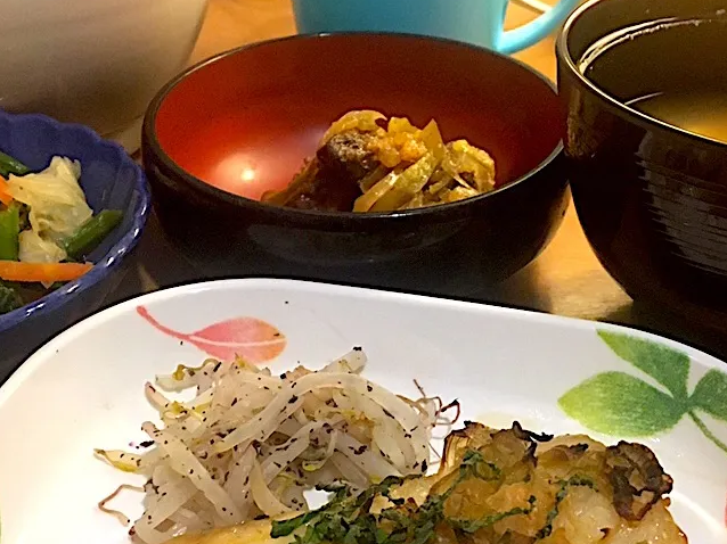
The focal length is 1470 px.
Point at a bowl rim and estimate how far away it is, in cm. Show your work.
Pixel: (320, 212)
Edges: (143, 140), (560, 137)
Span in pixels = √((560 − 143)² + (140 − 137)²) = 417 px
Actual span ≈ 11.3 cm
Distance from the camera = focal length × actual span / span in pixels = 1470 × 11.3 / 417 = 39.8 cm
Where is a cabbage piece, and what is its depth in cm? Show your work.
Pixel: (52, 199)
Edges: (42, 171), (67, 237)
Span in pixels = √((67 − 42)² + (237 − 171)²) = 71 px
Actual span ≈ 2.1 cm
Distance from the camera = focal length × actual span / span in pixels = 1470 × 2.1 / 71 = 43.5 cm
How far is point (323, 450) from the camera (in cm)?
37.2
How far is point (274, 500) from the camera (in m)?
0.36
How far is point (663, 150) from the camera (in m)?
0.36
